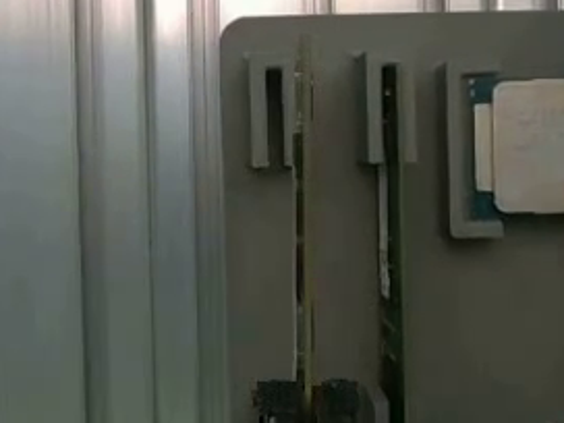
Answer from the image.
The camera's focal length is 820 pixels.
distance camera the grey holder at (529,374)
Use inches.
11.2 in from the camera.

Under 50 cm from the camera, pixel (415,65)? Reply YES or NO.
YES.

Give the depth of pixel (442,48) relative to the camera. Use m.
Depth: 0.274 m.

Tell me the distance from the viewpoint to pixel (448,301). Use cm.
28.1 cm, roughly.

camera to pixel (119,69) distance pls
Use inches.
Estimated at 10.9 in.

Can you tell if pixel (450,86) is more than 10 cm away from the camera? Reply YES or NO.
YES.

